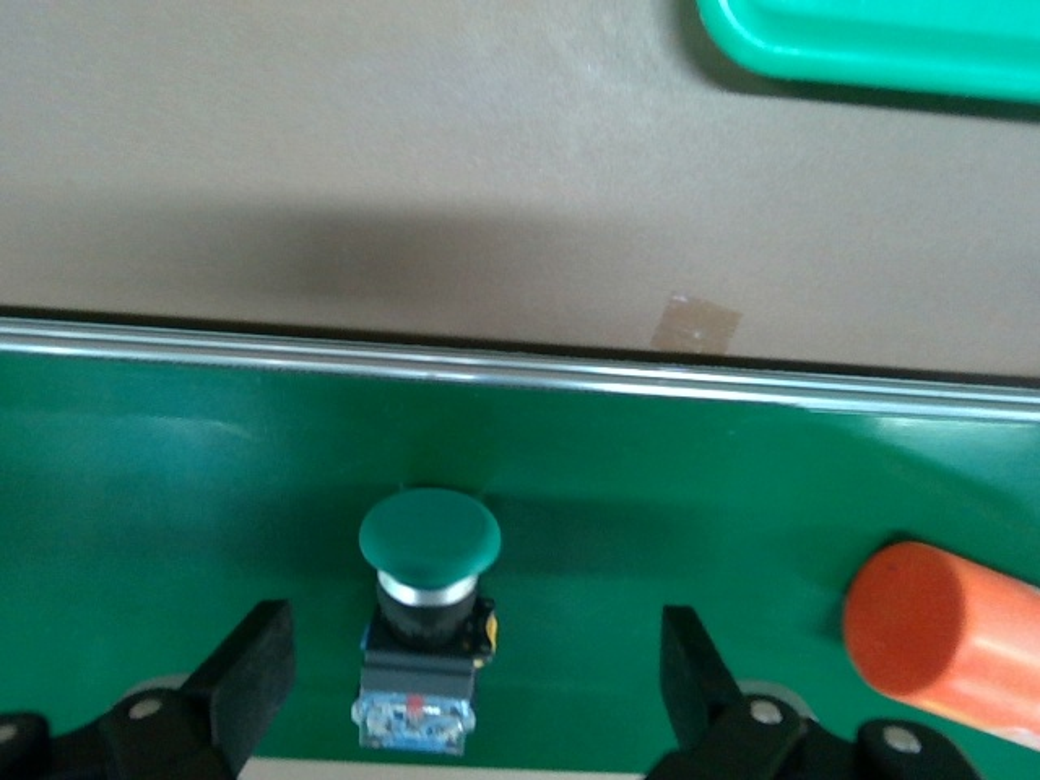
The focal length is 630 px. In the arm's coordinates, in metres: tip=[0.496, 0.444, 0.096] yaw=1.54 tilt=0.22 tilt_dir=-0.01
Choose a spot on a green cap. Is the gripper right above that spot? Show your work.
Green cap: at (431, 537)
Where the gripper would land: (484, 589)
Error right in the image ≈ -0.014 m
Error up in the image ≈ 0.018 m
Image right, in the arm's axes = (cos(yaw), sin(yaw)) = (cos(1.54), sin(1.54)) = (0.031, 1.000)
Image up, in the arm's axes = (-sin(yaw), cos(yaw)) = (-1.000, 0.031)
Move = error right · image right + error up · image up = -0.014 · (0.031, 1.000) + 0.018 · (-1.000, 0.031) = (-0.018, -0.013) m
Target = tip + move = (0.496, 0.444) + (-0.018, -0.013) = (0.478, 0.431) m
Distance to move = √((-0.018)² + (-0.013)²) = 0.022 m
Lined up (within 0.02 m)? 0.022 ≥ 0.02, so no
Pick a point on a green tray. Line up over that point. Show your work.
Green tray: at (192, 478)
Where the gripper would land: (484, 589)
Error right in the image ≈ -0.085 m
Error up in the image ≈ 0.027 m
Image right, in the arm's axes = (cos(yaw), sin(yaw)) = (cos(1.54), sin(1.54)) = (0.031, 1.000)
Image up, in the arm's axes = (-sin(yaw), cos(yaw)) = (-1.000, 0.031)
Move = error right · image right + error up · image up = -0.085 · (0.031, 1.000) + 0.027 · (-1.000, 0.031) = (-0.030, -0.084) m
Target = tip + move = (0.496, 0.444) + (-0.030, -0.084) = (0.466, 0.360) m
Distance to move = √((-0.030)² + (-0.084)²) = 0.089 m
Lined up before moving (within 0.02 m)? 0.089 ≥ 0.02, so no
